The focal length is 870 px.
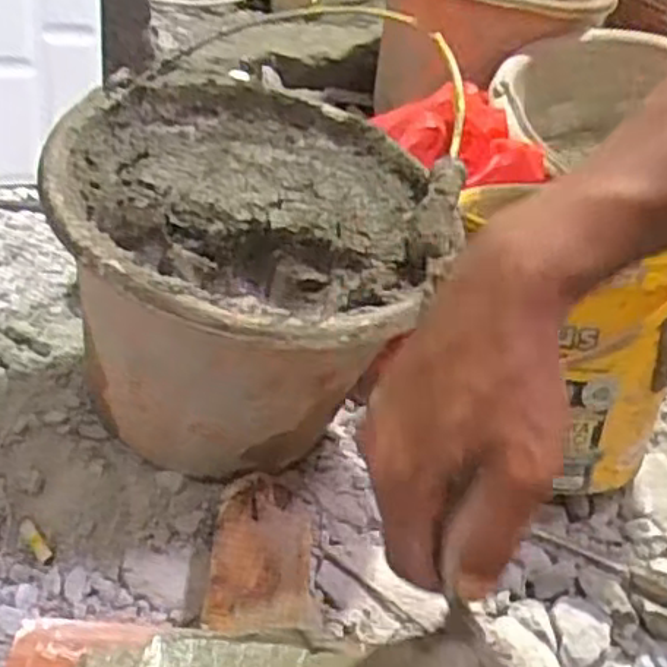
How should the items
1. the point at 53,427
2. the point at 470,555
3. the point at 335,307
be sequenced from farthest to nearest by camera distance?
1. the point at 53,427
2. the point at 335,307
3. the point at 470,555

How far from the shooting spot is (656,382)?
61.9cm

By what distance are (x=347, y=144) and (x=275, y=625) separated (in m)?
0.363

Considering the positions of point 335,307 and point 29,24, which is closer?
point 335,307

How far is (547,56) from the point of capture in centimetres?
90.2

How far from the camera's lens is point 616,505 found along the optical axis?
0.685m

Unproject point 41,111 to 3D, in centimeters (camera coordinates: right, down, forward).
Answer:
(-29.7, -22.5, 88.6)

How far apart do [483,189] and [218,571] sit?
1.234ft

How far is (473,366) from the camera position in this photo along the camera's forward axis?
32.8 cm

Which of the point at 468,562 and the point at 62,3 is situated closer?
the point at 468,562

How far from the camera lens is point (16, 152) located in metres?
0.887

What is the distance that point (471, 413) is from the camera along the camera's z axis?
327 mm

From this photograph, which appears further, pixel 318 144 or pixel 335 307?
pixel 318 144

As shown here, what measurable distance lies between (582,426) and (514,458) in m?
0.314

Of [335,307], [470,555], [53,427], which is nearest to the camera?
[470,555]

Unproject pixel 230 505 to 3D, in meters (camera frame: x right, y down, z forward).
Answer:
(-0.066, 0.110, 0.553)

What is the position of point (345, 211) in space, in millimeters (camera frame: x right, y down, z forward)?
(8, -84, 611)

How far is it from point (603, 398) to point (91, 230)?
1.183 feet

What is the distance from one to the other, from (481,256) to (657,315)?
27.6 cm

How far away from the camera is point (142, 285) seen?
18.24 inches

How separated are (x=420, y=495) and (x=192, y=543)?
0.870ft

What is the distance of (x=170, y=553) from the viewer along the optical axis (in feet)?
1.833

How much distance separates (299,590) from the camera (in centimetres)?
50.8
